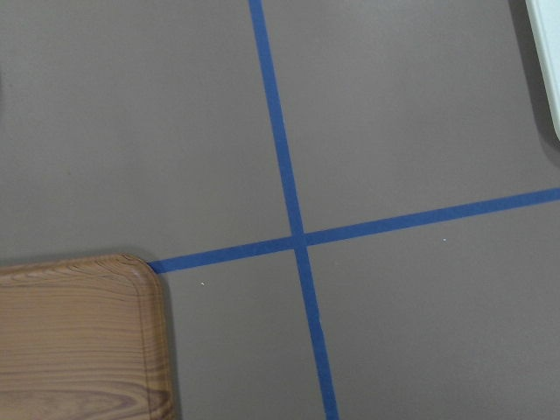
Q1. the depth at the spot at (94, 34)? Roughly is fine.
A1. Roughly 32 centimetres

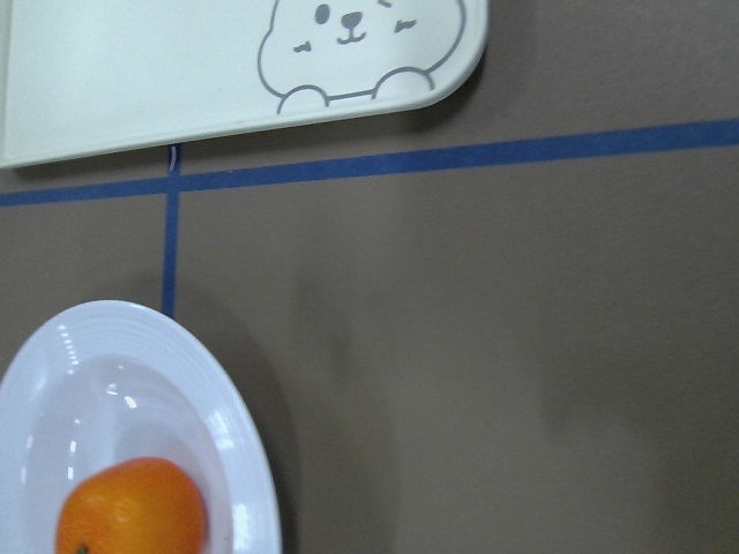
Q2. the depth at the spot at (198, 247)? Roughly is fine.
A2. Roughly 31 centimetres

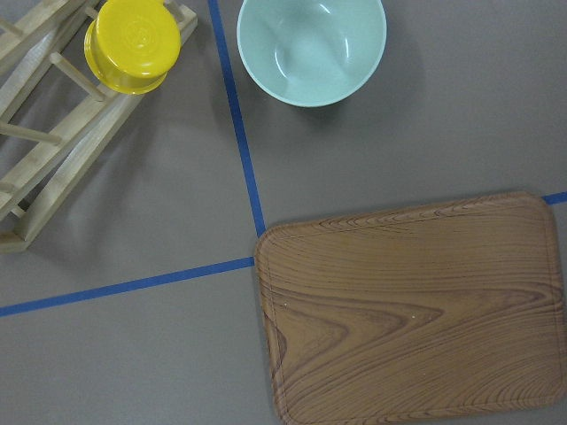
Q3. the depth at the spot at (471, 34)? Roughly is fine.
A3. Roughly 42 centimetres

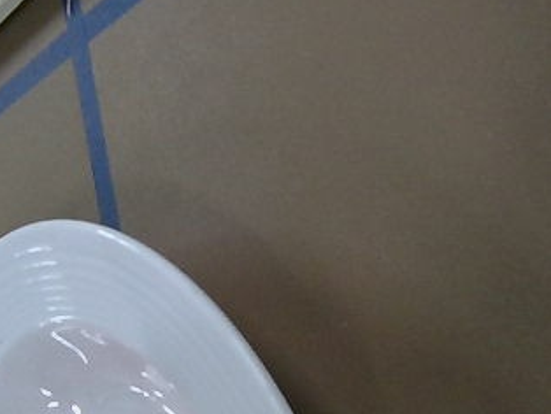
Q4. the depth at the spot at (286, 367)? Roughly is fine.
A4. Roughly 21 centimetres

